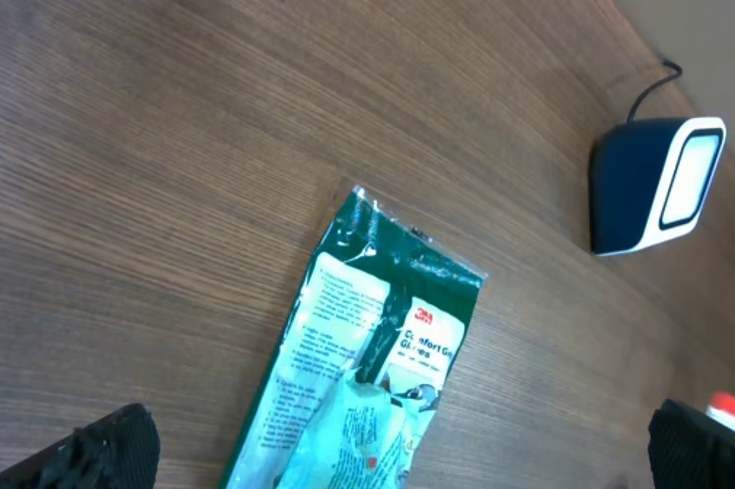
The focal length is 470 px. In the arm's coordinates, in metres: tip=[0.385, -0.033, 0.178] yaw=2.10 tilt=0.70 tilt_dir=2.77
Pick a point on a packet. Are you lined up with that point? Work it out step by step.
Packet: pixel (379, 320)
Spot straight below the gripper: (204, 310)
Offset right in the image ~ 0.102 m
Offset up in the image ~ -0.012 m
Image right, in the arm's axes = (cos(yaw), sin(yaw)) = (cos(2.10), sin(2.10)) = (-0.505, 0.863)
Image up, in the arm's axes = (-sin(yaw), cos(yaw)) = (-0.863, -0.505)
Move = offset right * image right + offset up * image up = 0.102 * (-0.505, 0.863) + (-0.012) * (-0.863, -0.505) = (-0.041, 0.094) m
Target = tip + move = (0.385, -0.033) + (-0.041, 0.094) = (0.344, 0.061) m
Distance to move = sqrt((-0.041)**2 + 0.094**2) = 0.103 m
Lined up (within 0.02 m)? 0.103 >= 0.02, so no
